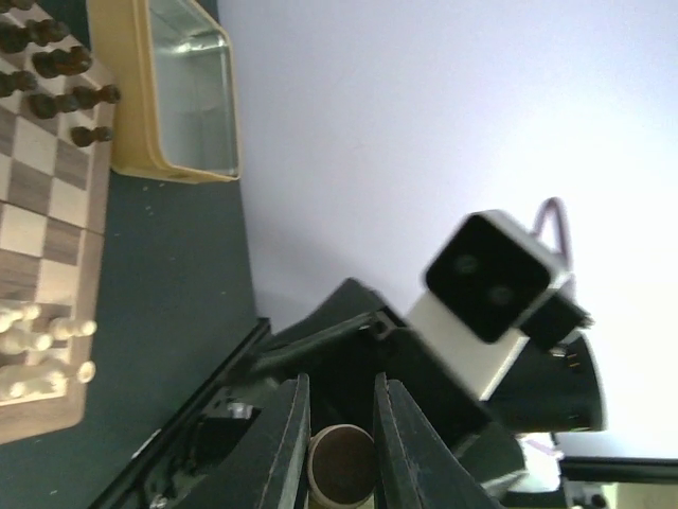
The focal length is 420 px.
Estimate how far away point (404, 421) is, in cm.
7.2
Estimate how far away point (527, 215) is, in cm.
67.3
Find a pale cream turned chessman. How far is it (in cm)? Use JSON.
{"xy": [61, 328], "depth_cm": 27.9}
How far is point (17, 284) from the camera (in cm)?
25.8
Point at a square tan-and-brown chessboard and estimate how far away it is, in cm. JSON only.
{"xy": [53, 179], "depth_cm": 28.8}
